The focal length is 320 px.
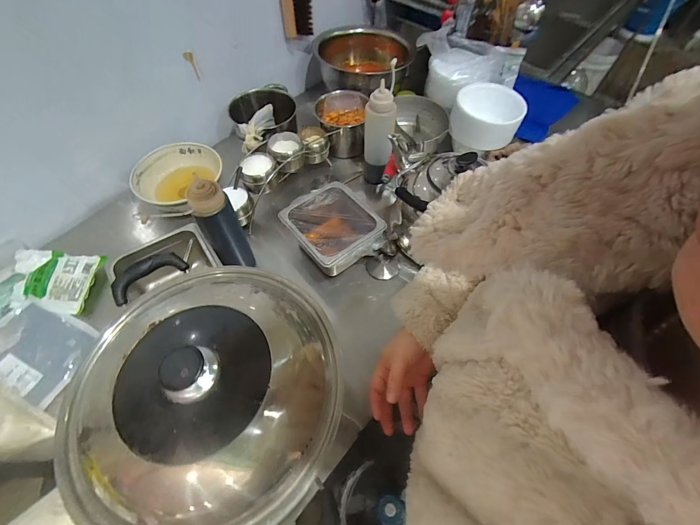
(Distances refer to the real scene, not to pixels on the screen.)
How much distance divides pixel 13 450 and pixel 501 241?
0.727 meters

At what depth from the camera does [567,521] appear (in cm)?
13.8

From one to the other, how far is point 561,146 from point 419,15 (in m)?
1.122

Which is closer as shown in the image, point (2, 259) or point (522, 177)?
point (522, 177)

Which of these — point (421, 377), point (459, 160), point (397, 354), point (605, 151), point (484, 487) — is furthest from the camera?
point (459, 160)

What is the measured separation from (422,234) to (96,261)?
0.743 meters

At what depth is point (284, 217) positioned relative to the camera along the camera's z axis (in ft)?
2.144

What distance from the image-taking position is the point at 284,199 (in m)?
0.822

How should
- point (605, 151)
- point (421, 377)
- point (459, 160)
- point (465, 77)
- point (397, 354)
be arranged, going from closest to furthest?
point (605, 151), point (397, 354), point (421, 377), point (459, 160), point (465, 77)

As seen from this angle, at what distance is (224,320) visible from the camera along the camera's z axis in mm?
425

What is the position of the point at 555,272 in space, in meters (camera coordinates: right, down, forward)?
(0.120, 0.006, 0.184)

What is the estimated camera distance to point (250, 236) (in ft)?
2.538

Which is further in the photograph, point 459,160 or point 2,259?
point 2,259

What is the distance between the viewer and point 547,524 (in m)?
0.145

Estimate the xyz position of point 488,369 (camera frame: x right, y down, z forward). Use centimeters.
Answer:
(10.0, 7.7, 22.7)

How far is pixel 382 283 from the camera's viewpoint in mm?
674

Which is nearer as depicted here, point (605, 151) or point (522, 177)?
point (605, 151)

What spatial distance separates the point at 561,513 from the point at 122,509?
0.368 meters

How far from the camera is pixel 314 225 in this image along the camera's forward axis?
25.32 inches

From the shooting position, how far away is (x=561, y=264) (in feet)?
0.591

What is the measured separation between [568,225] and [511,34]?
0.979m

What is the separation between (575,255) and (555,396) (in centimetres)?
10.3

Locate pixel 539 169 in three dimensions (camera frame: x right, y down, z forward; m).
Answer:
(0.112, -0.054, 0.186)
